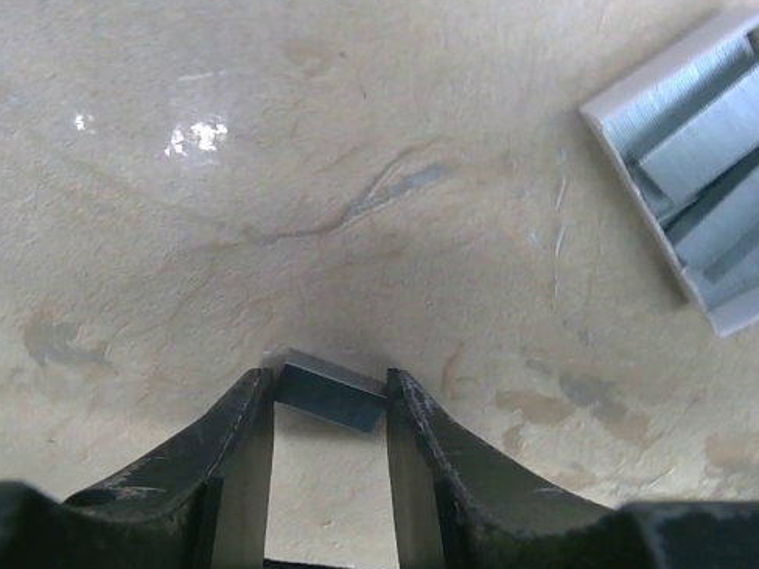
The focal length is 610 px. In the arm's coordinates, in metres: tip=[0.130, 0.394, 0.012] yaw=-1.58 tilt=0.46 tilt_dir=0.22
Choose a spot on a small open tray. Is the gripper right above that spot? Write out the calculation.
Small open tray: at (722, 162)
Where the gripper would land: (331, 384)
Offset right in the image ≈ 0.072 m
Offset up in the image ≈ 0.058 m
Image right, in the arm's axes = (cos(yaw), sin(yaw)) = (cos(-1.58), sin(-1.58)) = (-0.009, -1.000)
Image up, in the arm's axes = (-sin(yaw), cos(yaw)) = (1.000, -0.009)
Move = offset right × image right + offset up × image up = 0.072 × (-0.009, -1.000) + 0.058 × (1.000, -0.009) = (0.057, -0.073) m
Goal = tip + move = (0.130, 0.394) + (0.057, -0.073) = (0.187, 0.321) m
Distance to move = √(0.057² + (-0.073)²) = 0.093 m
Lined up (within 0.02 m)? 0.093 ≥ 0.02, so no
